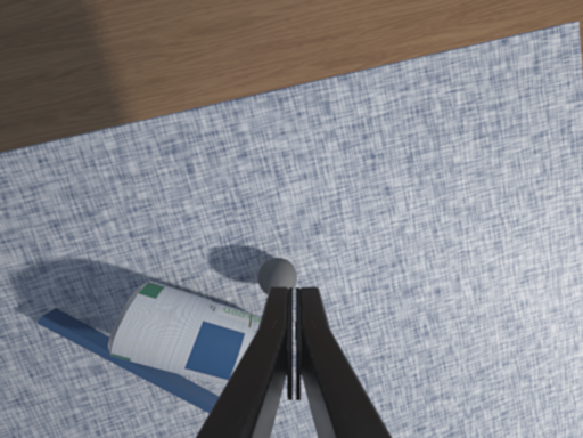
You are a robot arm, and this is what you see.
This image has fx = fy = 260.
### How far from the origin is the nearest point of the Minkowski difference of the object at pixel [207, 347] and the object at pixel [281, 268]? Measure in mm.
Roughly 22 millimetres.

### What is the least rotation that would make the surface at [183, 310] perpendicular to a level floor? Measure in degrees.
Roughly 30°.

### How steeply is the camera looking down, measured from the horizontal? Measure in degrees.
Roughly 80°.

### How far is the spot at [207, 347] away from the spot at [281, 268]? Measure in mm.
Roughly 91 millimetres.

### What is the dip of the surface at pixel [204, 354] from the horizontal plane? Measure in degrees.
Roughly 11°.

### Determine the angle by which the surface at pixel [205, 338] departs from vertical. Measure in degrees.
Roughly 58°.

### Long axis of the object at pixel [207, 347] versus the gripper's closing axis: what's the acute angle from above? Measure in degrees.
Roughly 22°.

